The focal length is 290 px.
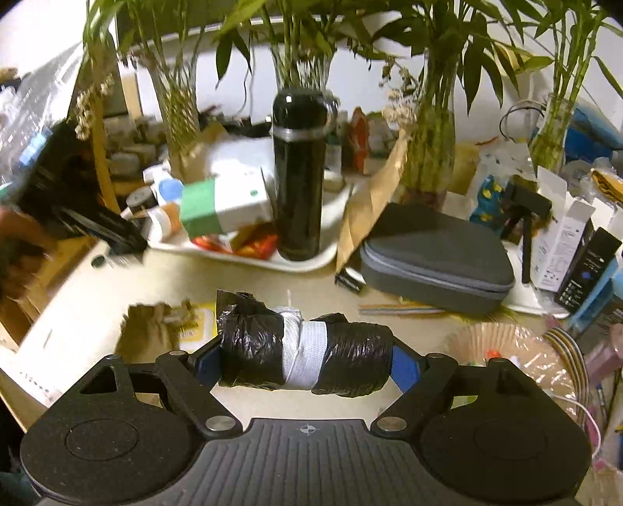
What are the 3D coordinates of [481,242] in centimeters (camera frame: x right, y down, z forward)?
(23.9, -3.9, 35.2)

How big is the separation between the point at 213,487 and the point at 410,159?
50.5 cm

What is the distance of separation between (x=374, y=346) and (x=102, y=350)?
1.219 ft

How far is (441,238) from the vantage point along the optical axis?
35.7cm

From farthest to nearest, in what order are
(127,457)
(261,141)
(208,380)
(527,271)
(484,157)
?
(261,141) → (484,157) → (527,271) → (208,380) → (127,457)

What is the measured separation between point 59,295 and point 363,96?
38.19 inches

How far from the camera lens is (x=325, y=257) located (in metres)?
0.43

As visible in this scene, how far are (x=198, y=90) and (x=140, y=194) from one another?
0.71 meters

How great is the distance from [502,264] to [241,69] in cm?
103.8

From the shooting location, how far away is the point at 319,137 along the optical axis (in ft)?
1.00

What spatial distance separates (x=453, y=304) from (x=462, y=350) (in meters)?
0.06

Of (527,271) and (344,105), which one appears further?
(344,105)

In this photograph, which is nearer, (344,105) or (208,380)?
(208,380)

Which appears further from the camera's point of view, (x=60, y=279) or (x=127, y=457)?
(x=60, y=279)

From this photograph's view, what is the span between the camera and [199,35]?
387 mm

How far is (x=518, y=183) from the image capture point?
375 mm

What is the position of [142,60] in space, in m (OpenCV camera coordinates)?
(-0.286, -0.363, 0.344)

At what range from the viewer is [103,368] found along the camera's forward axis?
7.0cm

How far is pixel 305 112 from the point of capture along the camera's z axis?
11.09 inches

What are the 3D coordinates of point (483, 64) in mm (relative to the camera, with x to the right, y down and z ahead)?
(279, -327, 315)

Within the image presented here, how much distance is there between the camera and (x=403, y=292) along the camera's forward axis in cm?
34.5

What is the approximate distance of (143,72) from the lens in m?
0.91

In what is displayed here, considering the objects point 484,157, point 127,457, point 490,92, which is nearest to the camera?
point 127,457
